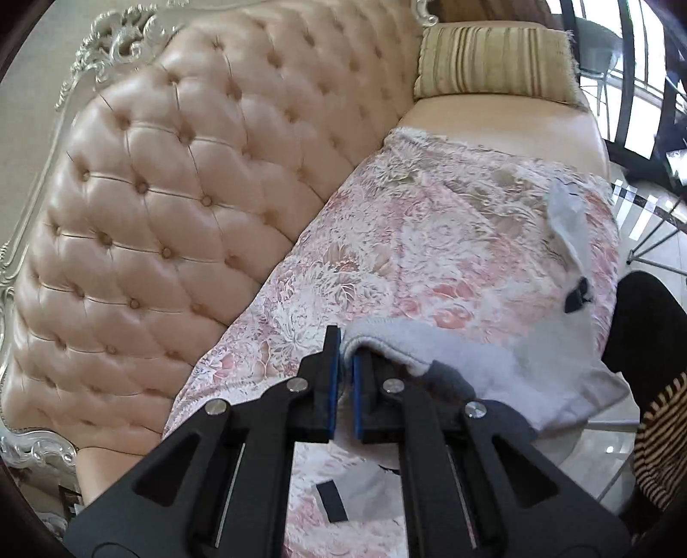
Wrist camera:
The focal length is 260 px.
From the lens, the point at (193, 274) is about 18.4 inches away.
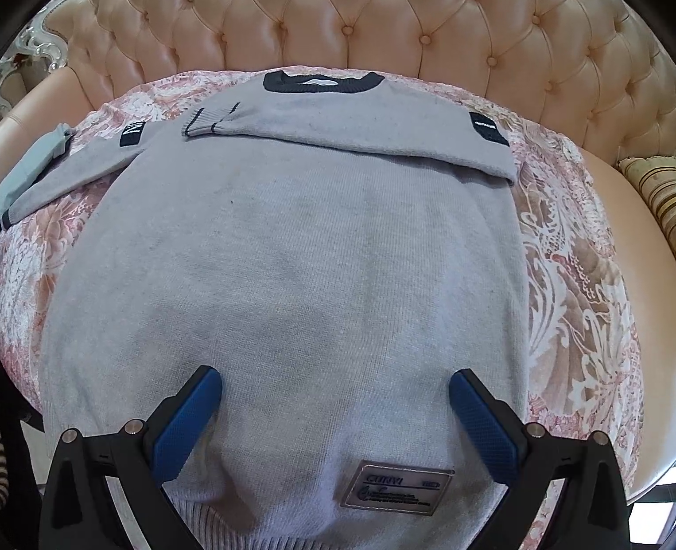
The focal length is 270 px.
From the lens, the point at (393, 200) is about 6.4 inches away.
